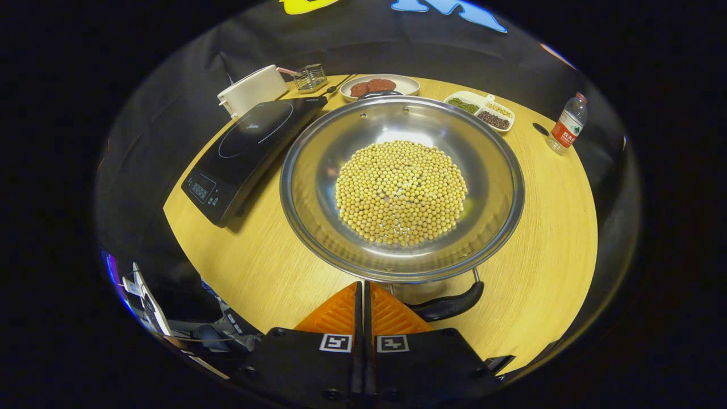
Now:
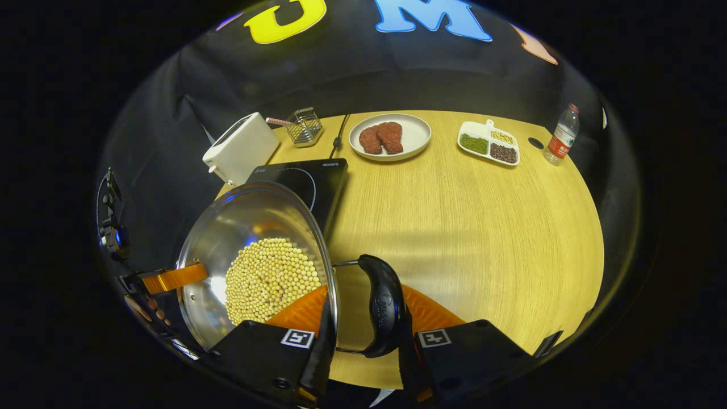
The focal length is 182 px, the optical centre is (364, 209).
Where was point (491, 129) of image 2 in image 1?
[489, 101]
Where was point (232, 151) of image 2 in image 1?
[242, 90]
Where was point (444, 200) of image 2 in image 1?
hidden
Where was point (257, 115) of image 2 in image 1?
[272, 66]
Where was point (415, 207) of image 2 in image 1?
hidden
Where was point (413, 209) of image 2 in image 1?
hidden
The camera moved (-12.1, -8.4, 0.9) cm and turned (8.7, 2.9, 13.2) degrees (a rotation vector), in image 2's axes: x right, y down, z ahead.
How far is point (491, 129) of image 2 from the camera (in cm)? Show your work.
Match in image 1: (489, 101)
Lens distortion: too large to triangulate
Estimated depth ≈ 37.1 cm
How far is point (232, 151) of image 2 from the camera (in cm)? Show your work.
Match in image 1: (242, 90)
Lens distortion: too large to triangulate
Estimated depth ≈ 36.2 cm
